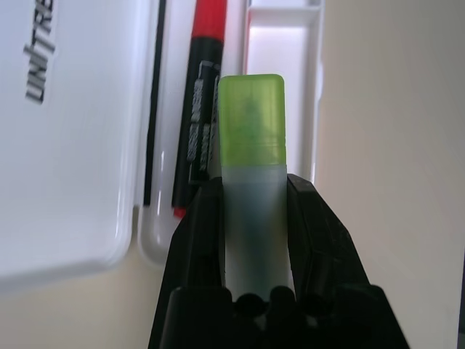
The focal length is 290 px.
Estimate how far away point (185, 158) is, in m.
0.141
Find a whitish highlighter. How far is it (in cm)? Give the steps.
Location: (252, 130)
Edge pixels: (224, 189), (286, 187)
Size in pixels = sqrt((286 - 224)**2 + (189 - 187)**2) = 62 px
True size ~ 2.3 cm
Depth = focal length * true size / size in pixels = 290 * 2.3 / 62 = 10.8 cm
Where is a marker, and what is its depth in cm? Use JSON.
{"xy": [199, 119], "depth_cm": 14.1}
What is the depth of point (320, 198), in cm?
9.6
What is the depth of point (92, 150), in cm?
13.1
